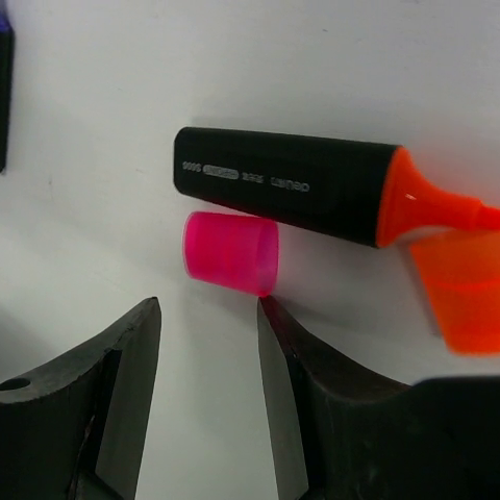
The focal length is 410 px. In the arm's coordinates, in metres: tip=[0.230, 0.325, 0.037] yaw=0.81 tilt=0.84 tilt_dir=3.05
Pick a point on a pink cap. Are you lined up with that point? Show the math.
Pink cap: pixel (231, 253)
Going straight down, the gripper lands at: (229, 295)
Gap right in the image ≈ 0.011 m
Gap up in the image ≈ 0.022 m
Image right, in the arm's axes = (cos(yaw), sin(yaw)) = (cos(0.81), sin(0.81)) = (0.689, 0.724)
Image up, in the arm's axes = (-sin(yaw), cos(yaw)) = (-0.724, 0.689)
Move = gap right × image right + gap up × image up = 0.011 × (0.689, 0.724) + 0.022 × (-0.724, 0.689) = (-0.008, 0.023) m
Goal = tip + move = (0.230, 0.325) + (-0.008, 0.023) = (0.222, 0.348) m
Length of the move = √((-0.008)² + 0.023²) = 0.024 m
Lined up (within 0.02 m)? 0.024 ≥ 0.02, so no
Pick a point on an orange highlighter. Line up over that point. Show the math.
Orange highlighter: pixel (283, 185)
Going straight down, the gripper lands at: (229, 295)
Gap right in the image ≈ 0.029 m
Gap up in the image ≈ 0.045 m
Image right, in the arm's axes = (cos(yaw), sin(yaw)) = (cos(0.81), sin(0.81)) = (0.689, 0.724)
Image up, in the arm's axes = (-sin(yaw), cos(yaw)) = (-0.724, 0.689)
Move = gap right × image right + gap up × image up = 0.029 × (0.689, 0.724) + 0.045 × (-0.724, 0.689) = (-0.013, 0.052) m
Goal = tip + move = (0.230, 0.325) + (-0.013, 0.052) = (0.217, 0.377) m
Length of the move = √((-0.013)² + 0.052²) = 0.054 m
Lined up before the move (within 0.02 m)? 0.054 ≥ 0.02, so no
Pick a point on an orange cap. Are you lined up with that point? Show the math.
Orange cap: pixel (486, 292)
Going straight down, the gripper lands at: (229, 295)
Gap right in the image ≈ 0.084 m
Gap up in the image ≈ 0.021 m
Image right, in the arm's axes = (cos(yaw), sin(yaw)) = (cos(0.81), sin(0.81)) = (0.689, 0.724)
Image up, in the arm's axes = (-sin(yaw), cos(yaw)) = (-0.724, 0.689)
Move = gap right × image right + gap up × image up = 0.084 × (0.689, 0.724) + 0.021 × (-0.724, 0.689) = (0.043, 0.075) m
Goal = tip + move = (0.230, 0.325) + (0.043, 0.075) = (0.273, 0.400) m
Length of the move = √(0.043² + 0.075²) = 0.086 m
Lined up (within 0.02 m)? 0.086 ≥ 0.02, so no
